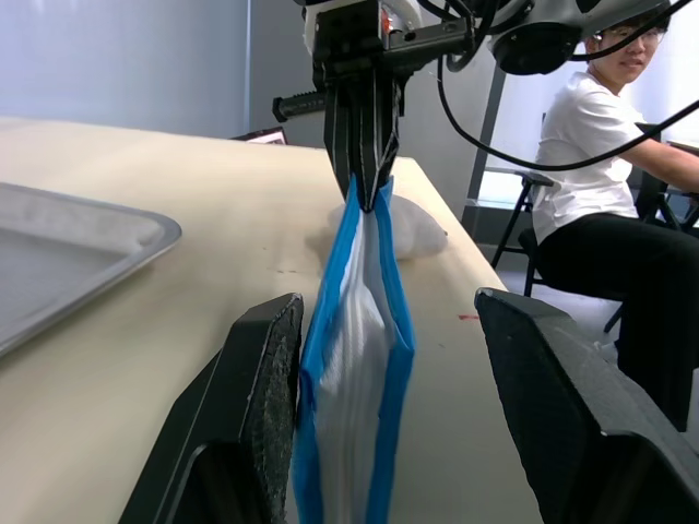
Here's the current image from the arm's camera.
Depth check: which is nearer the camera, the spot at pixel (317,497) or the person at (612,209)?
spot at pixel (317,497)

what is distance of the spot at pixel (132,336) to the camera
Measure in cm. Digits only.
21.1

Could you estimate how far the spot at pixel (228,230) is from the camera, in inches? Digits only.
13.6

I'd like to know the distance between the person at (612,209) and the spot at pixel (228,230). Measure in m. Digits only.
1.167

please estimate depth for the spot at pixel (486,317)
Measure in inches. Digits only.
3.8

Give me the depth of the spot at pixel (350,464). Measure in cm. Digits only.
9.5

